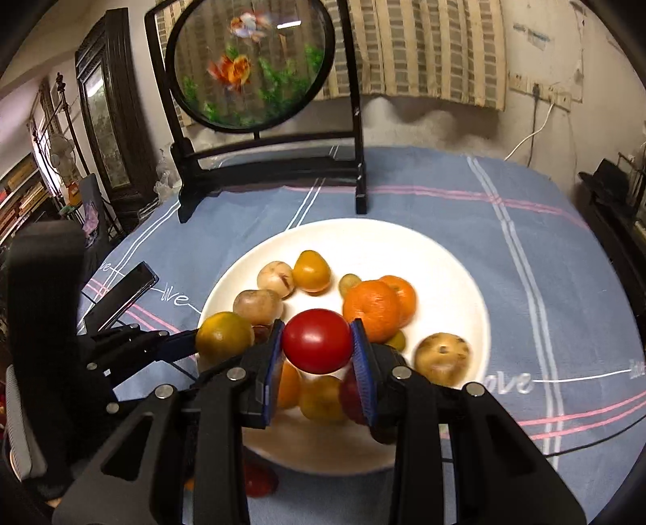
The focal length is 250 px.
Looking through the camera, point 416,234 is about 0.251 m away.
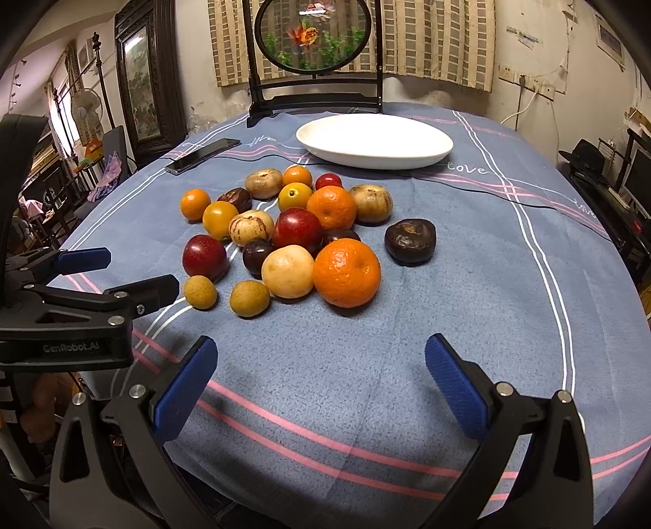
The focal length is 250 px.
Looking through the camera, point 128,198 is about 0.350 m away.
